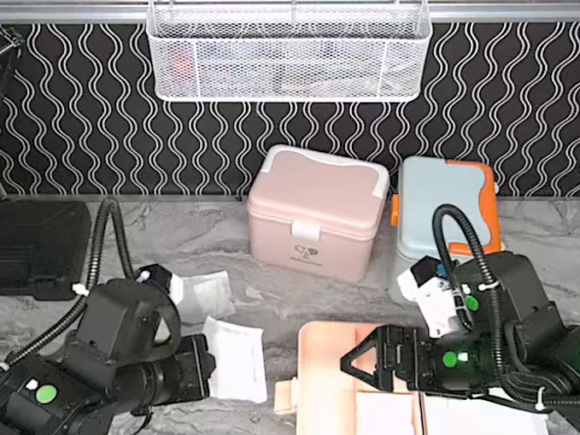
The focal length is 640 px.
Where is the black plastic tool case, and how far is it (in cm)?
(37, 247), 109.2 cm
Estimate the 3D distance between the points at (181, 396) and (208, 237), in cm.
55.7
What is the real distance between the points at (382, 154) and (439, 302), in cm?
57.4
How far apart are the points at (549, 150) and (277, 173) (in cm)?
53.1
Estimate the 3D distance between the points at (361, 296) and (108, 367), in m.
0.63
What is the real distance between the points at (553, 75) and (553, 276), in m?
0.34
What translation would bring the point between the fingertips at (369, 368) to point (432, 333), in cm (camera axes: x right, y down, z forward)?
5.3, -4.8, -7.5
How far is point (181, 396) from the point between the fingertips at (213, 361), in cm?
10.4
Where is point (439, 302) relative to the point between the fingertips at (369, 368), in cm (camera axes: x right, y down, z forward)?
6.5, -7.9, -5.8
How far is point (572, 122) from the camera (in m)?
1.13
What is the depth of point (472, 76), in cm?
107.1
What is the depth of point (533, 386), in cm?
52.9
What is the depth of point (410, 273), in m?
0.70
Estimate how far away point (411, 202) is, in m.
1.05
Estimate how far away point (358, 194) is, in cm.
103.3
